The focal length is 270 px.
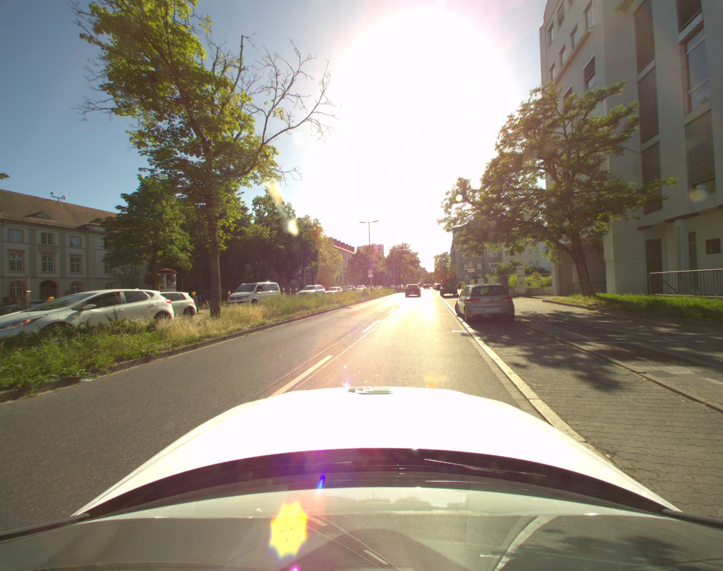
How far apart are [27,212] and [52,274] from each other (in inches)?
399

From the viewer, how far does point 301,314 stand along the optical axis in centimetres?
1287

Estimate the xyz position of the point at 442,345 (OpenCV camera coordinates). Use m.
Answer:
(1.92, 1.53, 6.79)

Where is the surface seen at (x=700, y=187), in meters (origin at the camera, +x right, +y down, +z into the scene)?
(14.15, -4.05, 11.46)

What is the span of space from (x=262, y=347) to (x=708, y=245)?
62.7 ft

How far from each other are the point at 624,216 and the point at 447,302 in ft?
37.8

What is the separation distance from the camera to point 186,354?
20.7ft

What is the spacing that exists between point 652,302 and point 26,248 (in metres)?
67.4

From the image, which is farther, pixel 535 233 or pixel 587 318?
pixel 535 233

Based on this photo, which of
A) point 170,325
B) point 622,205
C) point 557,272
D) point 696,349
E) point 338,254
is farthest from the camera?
point 338,254

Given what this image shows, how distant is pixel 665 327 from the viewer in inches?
275

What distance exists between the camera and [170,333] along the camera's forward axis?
696 centimetres

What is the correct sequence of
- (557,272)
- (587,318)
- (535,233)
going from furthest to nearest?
(557,272)
(535,233)
(587,318)

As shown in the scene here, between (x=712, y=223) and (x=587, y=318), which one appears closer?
(x=587, y=318)

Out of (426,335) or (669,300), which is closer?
(426,335)

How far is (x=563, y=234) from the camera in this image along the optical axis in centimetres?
1684

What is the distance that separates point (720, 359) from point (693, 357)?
11.3 inches

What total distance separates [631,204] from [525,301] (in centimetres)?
795

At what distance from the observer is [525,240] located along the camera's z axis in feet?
52.2

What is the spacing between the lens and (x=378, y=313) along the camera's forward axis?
47.3ft

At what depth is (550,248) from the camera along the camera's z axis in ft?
51.3

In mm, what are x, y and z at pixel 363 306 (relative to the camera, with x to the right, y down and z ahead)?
(-254, 1564, 19163)

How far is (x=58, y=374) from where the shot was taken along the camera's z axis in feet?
14.3
